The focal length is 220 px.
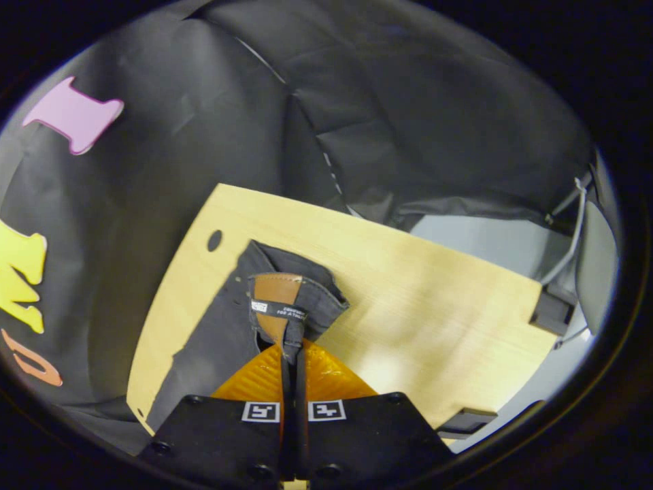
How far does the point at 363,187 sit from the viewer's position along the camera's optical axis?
3.014ft

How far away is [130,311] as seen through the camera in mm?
383

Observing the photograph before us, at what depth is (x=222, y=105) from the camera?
0.407 meters

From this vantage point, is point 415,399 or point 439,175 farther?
point 439,175

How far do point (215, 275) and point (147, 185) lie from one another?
0.962 feet

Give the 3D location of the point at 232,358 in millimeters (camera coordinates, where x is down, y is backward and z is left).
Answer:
(210, -288, 145)

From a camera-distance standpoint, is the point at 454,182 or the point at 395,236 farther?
the point at 454,182

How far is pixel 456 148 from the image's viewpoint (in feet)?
1.958

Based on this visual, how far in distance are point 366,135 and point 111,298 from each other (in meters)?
0.955

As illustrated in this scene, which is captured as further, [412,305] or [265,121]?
[265,121]

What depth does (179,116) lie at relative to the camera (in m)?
0.343

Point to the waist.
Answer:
[280,299]

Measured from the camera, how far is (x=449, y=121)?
1.632ft

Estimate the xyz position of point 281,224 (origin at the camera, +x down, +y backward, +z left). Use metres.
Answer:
(-0.040, -0.361, 0.074)

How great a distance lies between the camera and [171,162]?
38.4cm

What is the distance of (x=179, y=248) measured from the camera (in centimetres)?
48.1

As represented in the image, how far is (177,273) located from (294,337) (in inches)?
18.43

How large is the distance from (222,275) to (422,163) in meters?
0.786
